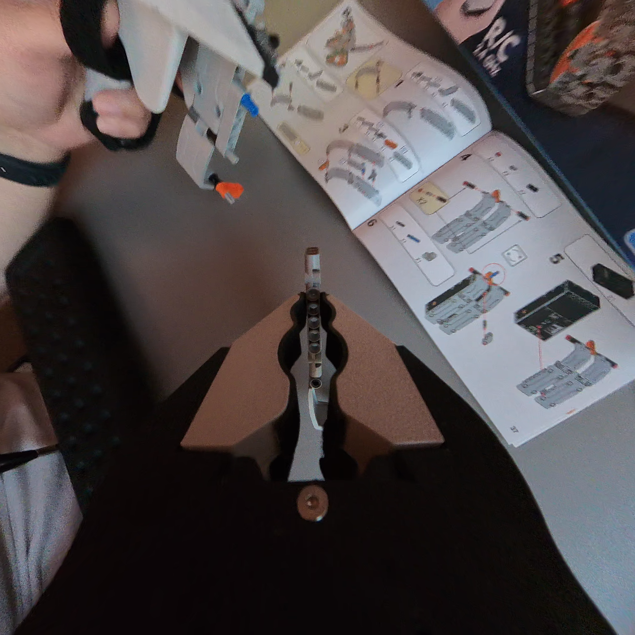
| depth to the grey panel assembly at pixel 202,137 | 16 centimeters |
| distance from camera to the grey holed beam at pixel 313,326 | 14 centimeters |
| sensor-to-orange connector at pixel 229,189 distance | 20 centimeters |
